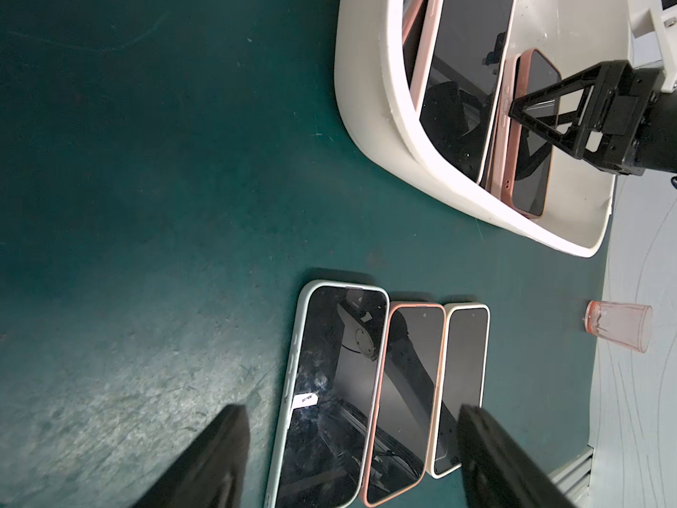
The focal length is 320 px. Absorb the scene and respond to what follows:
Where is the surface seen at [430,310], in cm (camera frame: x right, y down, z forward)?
(7.9, 4.5, 27.4)

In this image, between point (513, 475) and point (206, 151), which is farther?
point (206, 151)

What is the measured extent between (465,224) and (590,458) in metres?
0.63

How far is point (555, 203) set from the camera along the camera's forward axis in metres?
0.36

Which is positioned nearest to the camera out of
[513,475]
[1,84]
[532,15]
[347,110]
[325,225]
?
[513,475]

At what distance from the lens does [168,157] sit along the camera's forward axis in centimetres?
15.8

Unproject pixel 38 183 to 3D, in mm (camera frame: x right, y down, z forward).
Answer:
(-119, -26, 133)

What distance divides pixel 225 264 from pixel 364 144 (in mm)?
106

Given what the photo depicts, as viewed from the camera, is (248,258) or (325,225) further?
(325,225)

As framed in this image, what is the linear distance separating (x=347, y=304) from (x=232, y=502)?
136 mm

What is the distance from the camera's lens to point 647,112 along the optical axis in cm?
21.1

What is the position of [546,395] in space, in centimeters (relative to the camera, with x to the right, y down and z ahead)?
(30.6, 19.4, 46.2)

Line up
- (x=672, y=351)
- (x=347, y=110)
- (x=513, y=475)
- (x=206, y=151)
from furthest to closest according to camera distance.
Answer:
(x=672, y=351)
(x=347, y=110)
(x=206, y=151)
(x=513, y=475)

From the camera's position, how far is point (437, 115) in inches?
7.40

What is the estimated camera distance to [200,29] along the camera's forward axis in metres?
0.16

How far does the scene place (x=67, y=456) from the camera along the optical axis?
0.482 feet

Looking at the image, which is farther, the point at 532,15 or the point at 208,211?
the point at 532,15

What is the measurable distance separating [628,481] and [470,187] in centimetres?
75.4

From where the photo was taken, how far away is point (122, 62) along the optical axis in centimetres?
14.4

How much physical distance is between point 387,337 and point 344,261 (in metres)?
0.07

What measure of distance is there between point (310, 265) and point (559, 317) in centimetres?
44.4

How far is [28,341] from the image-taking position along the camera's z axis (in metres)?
0.14

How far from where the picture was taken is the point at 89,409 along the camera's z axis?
15.0cm
